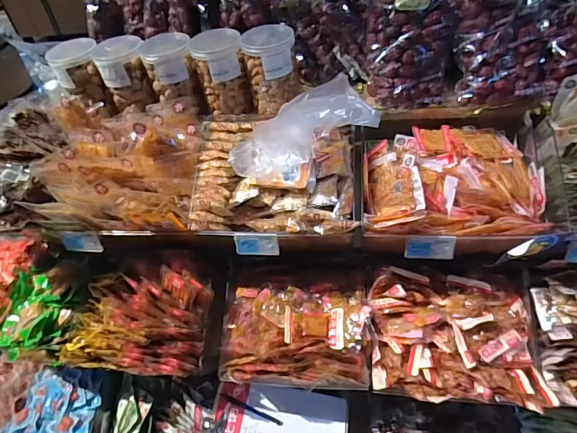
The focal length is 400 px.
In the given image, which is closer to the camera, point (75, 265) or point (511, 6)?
point (511, 6)

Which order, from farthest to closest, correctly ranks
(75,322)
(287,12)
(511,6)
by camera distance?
(75,322) > (287,12) > (511,6)

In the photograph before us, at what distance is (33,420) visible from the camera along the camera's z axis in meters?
0.952

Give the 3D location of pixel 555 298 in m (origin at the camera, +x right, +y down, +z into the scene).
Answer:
(0.478, 0.147, 0.710)

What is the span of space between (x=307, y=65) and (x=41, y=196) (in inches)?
23.79

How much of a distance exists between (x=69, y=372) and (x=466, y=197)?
98.5cm

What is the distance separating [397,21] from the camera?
2.366ft

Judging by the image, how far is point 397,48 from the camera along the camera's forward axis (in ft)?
2.394

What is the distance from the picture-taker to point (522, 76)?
0.689 metres

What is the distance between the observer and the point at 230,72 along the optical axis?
75.6 cm

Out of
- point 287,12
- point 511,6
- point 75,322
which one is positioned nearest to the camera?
point 511,6

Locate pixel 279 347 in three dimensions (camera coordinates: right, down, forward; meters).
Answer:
(-0.017, 0.256, 0.774)

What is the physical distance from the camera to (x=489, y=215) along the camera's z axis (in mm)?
674

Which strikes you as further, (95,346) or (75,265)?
(75,265)

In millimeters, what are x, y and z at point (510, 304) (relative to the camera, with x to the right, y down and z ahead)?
(429, 170, 768)

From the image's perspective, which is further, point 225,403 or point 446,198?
point 225,403

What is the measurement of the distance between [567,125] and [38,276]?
44.16 inches

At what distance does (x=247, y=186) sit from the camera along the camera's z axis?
723mm

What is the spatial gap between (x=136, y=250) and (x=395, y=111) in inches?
23.46

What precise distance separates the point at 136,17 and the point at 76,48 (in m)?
0.142

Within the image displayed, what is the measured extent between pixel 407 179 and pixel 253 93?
34.4 cm

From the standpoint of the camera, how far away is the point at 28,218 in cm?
73.7

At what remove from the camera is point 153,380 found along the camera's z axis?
0.984 meters
